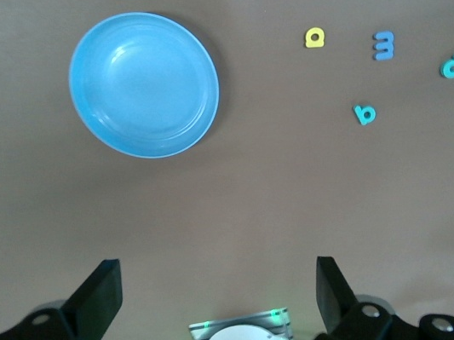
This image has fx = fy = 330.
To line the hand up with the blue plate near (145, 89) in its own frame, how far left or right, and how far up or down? 12.4 centimeters left, 10.6 centimeters up
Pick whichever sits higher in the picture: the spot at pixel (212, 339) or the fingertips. the fingertips
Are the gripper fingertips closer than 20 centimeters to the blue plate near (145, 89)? no
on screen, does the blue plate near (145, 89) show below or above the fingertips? above
